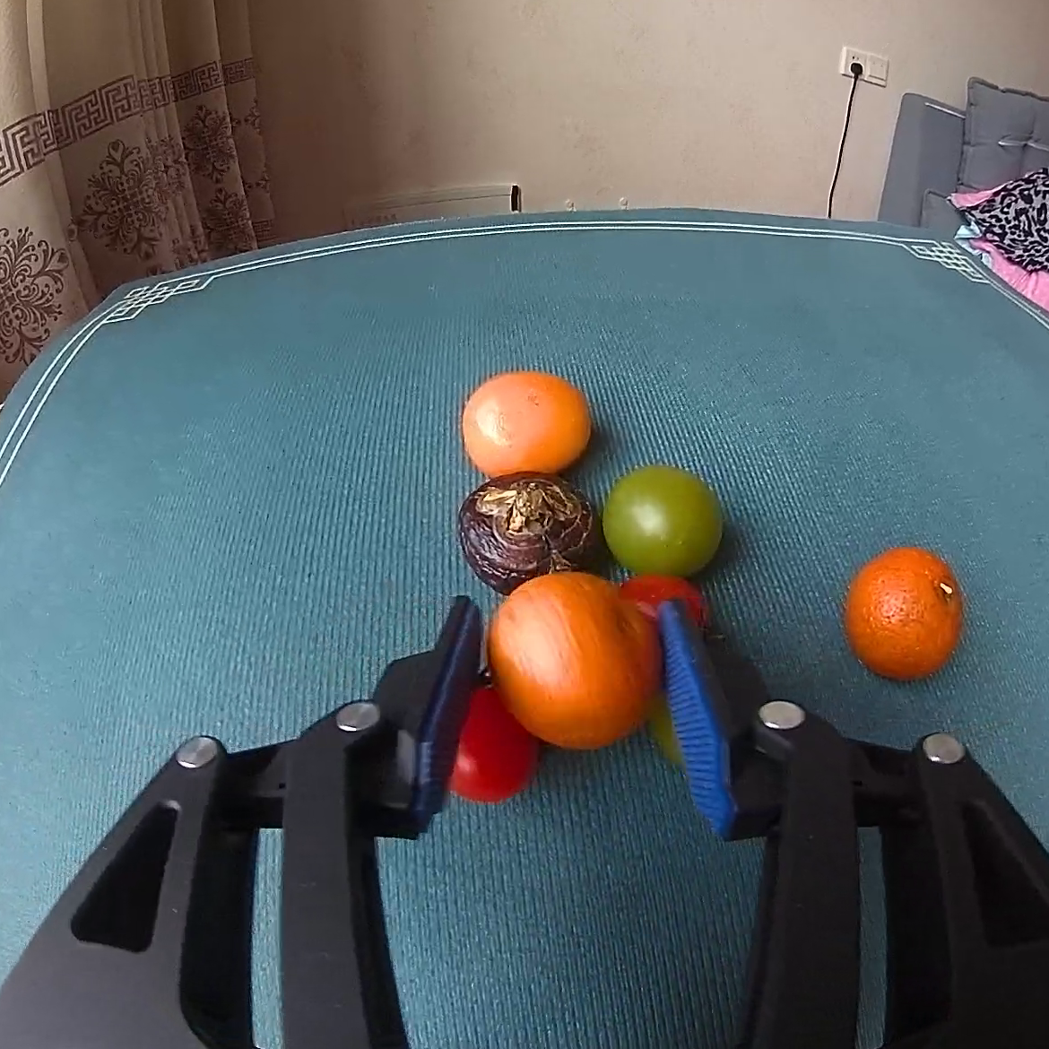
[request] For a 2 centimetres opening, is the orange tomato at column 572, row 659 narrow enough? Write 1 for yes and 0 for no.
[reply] 0
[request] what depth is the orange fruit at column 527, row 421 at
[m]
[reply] 0.169
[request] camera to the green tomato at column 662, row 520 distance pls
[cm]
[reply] 14.7
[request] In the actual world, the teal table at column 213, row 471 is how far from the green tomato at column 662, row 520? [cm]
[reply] 16.5
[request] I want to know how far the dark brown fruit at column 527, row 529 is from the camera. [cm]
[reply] 14.9
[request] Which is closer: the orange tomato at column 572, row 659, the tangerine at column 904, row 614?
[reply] orange tomato
